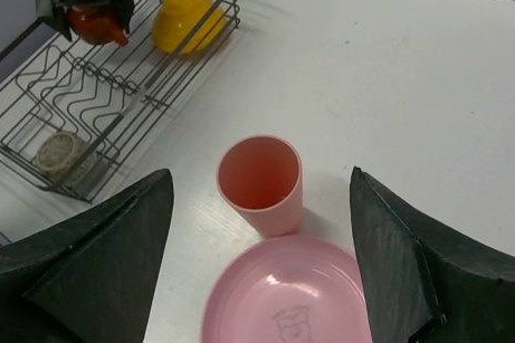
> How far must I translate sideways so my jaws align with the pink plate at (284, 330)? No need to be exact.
Right by 16 millimeters
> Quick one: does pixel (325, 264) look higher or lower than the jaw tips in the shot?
Lower
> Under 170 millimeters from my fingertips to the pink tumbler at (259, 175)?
No
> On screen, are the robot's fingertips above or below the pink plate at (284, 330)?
Above
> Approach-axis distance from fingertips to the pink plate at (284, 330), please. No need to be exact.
About 52 millimeters
